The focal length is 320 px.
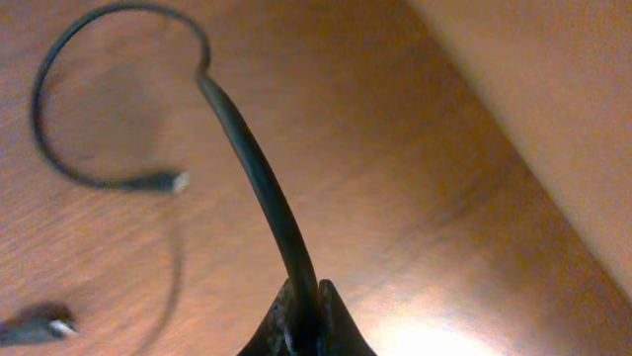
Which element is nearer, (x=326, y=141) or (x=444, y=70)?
(x=326, y=141)

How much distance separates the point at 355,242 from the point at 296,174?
0.244 ft

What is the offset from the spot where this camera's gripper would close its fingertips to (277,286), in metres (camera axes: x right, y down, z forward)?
(-0.028, 0.051, 0.158)

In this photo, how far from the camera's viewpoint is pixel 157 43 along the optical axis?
27.5cm

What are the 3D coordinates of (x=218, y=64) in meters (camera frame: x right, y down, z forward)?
(-0.082, -0.097, 0.277)

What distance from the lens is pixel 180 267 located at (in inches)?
9.78

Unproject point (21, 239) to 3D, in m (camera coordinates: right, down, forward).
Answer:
(-0.222, 0.048, 0.242)

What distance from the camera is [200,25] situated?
0.923ft

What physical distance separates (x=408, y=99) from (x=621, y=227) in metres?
0.194

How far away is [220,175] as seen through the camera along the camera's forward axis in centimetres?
26.2

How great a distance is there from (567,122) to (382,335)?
8.61 inches

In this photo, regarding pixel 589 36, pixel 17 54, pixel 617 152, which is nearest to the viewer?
pixel 589 36

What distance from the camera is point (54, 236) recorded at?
244mm

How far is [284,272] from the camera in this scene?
25.5cm

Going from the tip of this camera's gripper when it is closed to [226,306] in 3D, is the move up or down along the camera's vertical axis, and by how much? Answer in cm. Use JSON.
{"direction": "down", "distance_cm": 6.5}

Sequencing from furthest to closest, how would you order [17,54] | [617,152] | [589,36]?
[17,54], [617,152], [589,36]

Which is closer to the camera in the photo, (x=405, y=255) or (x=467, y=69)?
(x=405, y=255)

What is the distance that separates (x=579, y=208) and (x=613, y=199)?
0.029m

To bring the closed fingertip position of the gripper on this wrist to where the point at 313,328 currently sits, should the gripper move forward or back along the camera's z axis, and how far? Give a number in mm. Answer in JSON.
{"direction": "back", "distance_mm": 22}

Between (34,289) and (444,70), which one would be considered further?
(444,70)

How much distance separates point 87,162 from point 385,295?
0.262 meters

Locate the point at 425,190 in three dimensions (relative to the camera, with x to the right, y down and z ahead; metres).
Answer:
(0.096, 0.011, 0.275)

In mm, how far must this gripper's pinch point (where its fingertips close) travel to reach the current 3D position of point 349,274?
172

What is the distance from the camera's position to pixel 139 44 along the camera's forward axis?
0.898 feet

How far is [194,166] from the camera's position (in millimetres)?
262

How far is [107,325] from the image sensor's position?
9.36 inches
